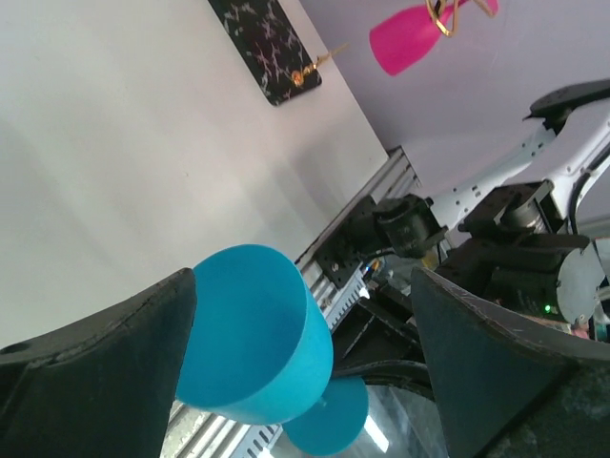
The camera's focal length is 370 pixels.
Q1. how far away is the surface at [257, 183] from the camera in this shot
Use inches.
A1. It's 20.3 in away.

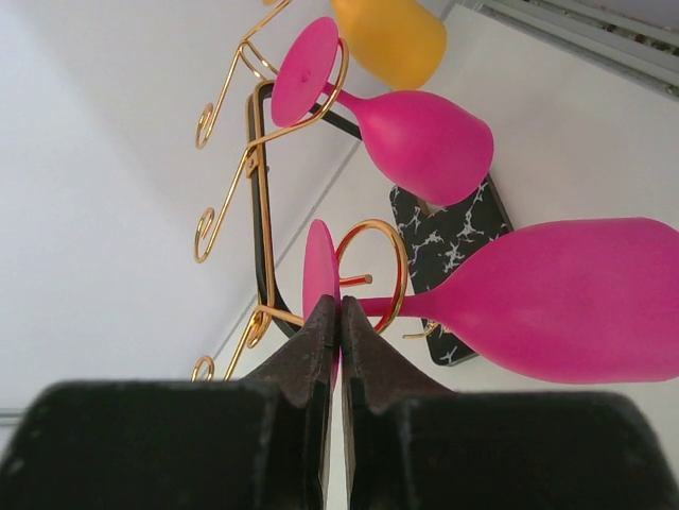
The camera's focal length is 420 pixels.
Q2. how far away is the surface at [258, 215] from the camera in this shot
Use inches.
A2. It's 12.1 in away.

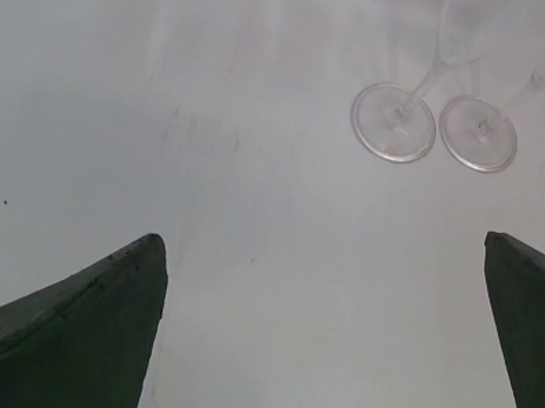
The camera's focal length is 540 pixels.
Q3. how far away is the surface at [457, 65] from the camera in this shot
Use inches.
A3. It's 12.6 in away.

